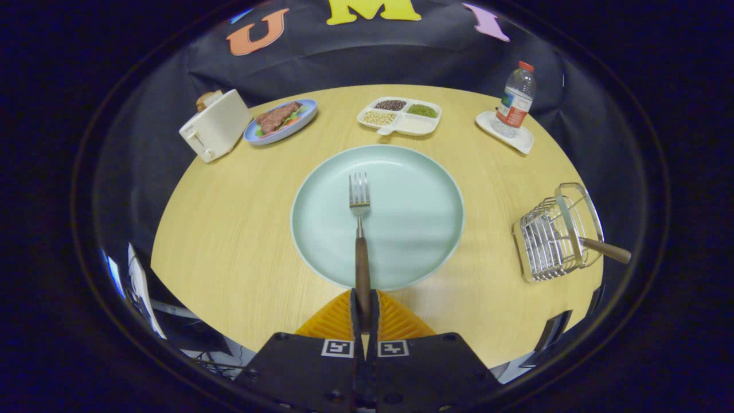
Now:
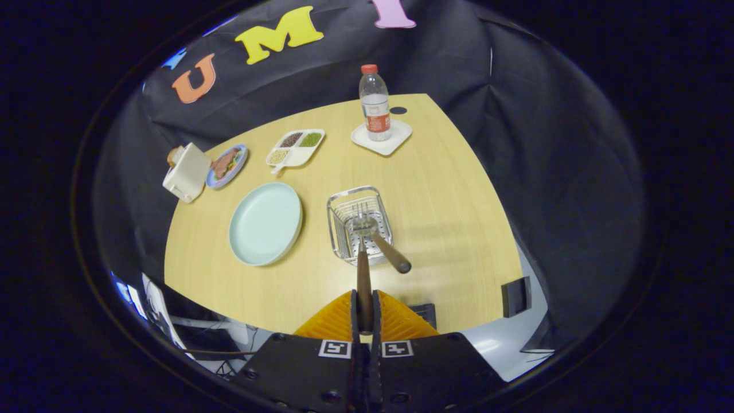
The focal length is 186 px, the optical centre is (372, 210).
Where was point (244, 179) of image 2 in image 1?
[313, 138]
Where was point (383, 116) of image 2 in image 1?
[525, 113]
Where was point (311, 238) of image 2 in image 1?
[468, 242]
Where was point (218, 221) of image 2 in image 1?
[255, 191]
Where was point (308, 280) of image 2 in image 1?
[467, 309]
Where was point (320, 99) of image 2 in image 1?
[404, 79]
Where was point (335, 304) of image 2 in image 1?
on the gripper
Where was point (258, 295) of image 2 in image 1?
hidden
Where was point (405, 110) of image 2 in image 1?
hidden
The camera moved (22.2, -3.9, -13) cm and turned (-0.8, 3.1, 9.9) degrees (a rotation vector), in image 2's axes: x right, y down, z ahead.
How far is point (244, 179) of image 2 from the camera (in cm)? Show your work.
In image 1: (313, 138)
Lens distortion: too large to triangulate
Depth ≈ 45.4 cm
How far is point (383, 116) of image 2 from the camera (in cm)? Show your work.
In image 1: (525, 113)
Lens distortion: too large to triangulate
Depth ≈ 35.4 cm
